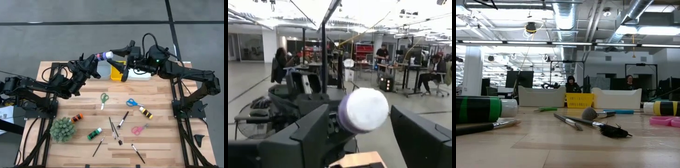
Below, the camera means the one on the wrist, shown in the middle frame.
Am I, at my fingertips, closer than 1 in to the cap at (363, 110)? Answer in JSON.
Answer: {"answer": true}
